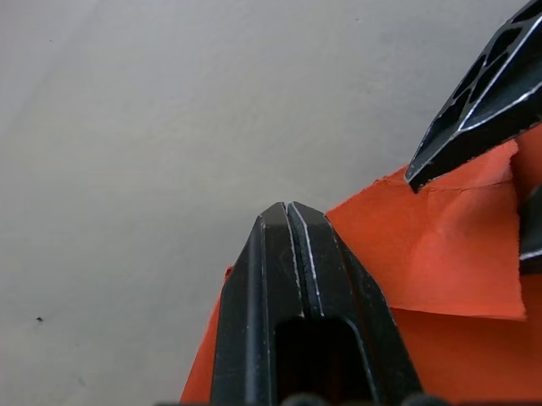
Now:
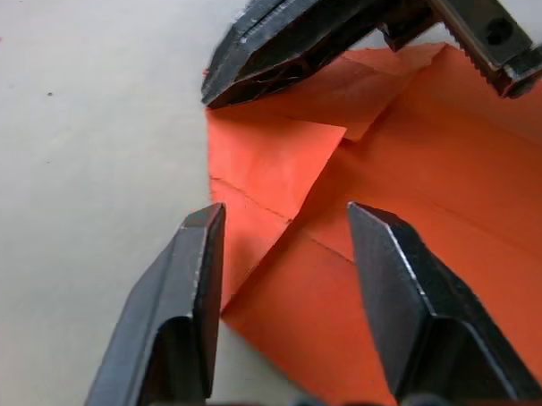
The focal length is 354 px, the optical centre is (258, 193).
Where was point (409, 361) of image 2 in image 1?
on the gripper
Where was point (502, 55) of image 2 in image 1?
out of view
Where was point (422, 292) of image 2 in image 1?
on the gripper
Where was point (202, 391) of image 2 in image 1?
on the gripper
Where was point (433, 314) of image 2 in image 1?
on the gripper
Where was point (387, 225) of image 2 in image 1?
on the gripper
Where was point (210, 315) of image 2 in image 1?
on the gripper
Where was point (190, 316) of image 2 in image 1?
on the gripper
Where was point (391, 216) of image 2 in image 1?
on the gripper
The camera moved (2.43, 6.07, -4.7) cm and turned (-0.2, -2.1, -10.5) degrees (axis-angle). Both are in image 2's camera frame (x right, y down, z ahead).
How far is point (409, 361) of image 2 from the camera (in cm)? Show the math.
In image 1: it moves with the camera, so can't triangulate
Estimated depth ≈ 6.5 cm
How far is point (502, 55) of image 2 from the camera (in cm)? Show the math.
In image 1: out of view, so can't triangulate
Estimated depth ≈ 9.4 cm
